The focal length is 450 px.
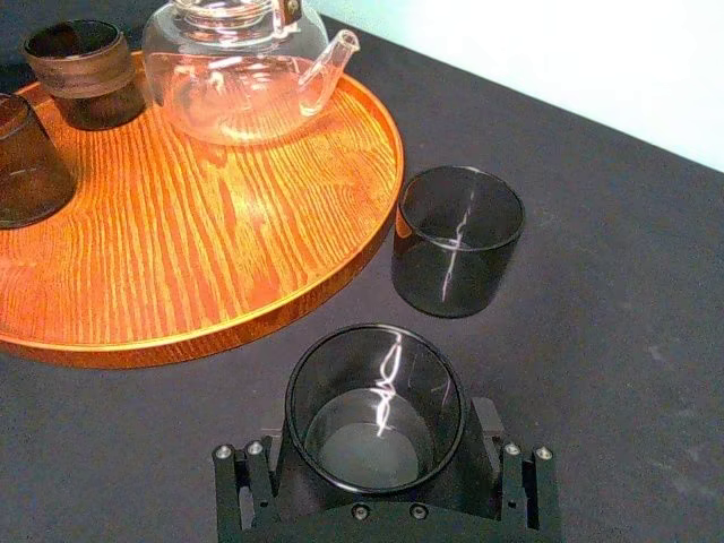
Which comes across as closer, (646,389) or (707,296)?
(646,389)

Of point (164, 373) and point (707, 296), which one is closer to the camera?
point (164, 373)

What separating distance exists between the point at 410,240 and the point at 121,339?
0.528 ft

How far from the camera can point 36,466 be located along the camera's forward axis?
7.77 inches

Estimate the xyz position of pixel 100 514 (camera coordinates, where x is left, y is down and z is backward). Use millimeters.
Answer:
(112, 100, -186)

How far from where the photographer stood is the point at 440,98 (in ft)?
1.33

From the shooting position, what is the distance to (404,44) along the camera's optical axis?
48.5 cm

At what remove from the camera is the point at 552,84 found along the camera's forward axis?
15.89 inches

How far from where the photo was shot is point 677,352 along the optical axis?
0.793ft

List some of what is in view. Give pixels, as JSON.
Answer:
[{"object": "glass", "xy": [373, 396]}]

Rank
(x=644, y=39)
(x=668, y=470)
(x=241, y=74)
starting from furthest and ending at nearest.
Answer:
(x=644, y=39) > (x=241, y=74) > (x=668, y=470)

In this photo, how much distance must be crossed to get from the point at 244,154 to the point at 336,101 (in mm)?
104

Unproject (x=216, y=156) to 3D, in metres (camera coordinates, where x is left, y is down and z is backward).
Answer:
(0.114, -0.094, -0.341)

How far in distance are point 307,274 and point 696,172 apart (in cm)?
31.5

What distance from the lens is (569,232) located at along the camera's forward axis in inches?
11.81

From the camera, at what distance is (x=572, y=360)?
0.24 m

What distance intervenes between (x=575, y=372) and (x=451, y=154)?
0.643 ft

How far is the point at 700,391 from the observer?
0.744 ft
